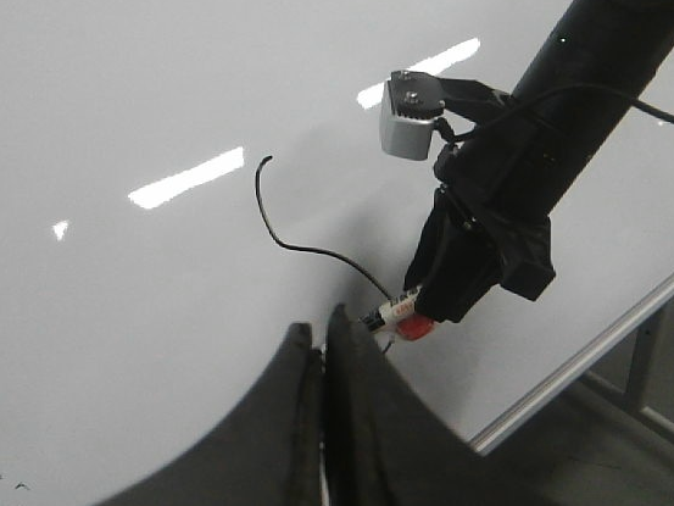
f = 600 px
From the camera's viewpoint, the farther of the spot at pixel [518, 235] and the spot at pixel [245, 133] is the spot at pixel [245, 133].
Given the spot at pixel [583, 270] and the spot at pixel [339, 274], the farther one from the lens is the spot at pixel [583, 270].
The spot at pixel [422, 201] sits 46 centimetres from the camera.
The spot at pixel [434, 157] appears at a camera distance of 46 centimetres.
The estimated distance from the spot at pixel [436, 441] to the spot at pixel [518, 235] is 23 centimetres.
